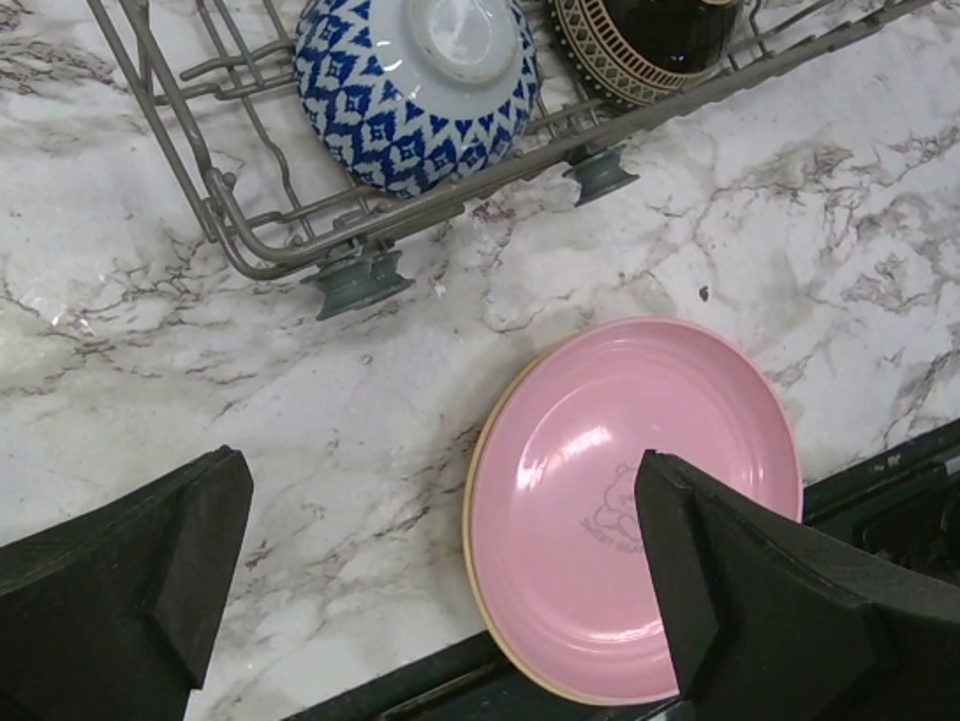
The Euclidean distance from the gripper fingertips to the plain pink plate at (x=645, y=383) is 24.9 cm.
